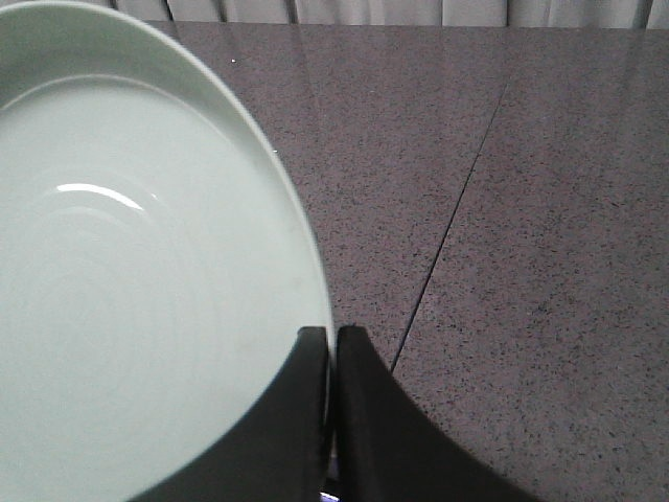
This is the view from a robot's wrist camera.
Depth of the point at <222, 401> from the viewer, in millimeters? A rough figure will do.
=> 154
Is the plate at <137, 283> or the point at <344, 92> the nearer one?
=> plate at <137, 283>
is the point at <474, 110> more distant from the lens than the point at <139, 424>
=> yes
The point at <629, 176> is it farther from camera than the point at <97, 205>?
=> yes
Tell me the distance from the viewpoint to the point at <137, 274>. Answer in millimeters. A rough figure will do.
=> 165
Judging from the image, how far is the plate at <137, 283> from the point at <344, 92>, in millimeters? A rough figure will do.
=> 542
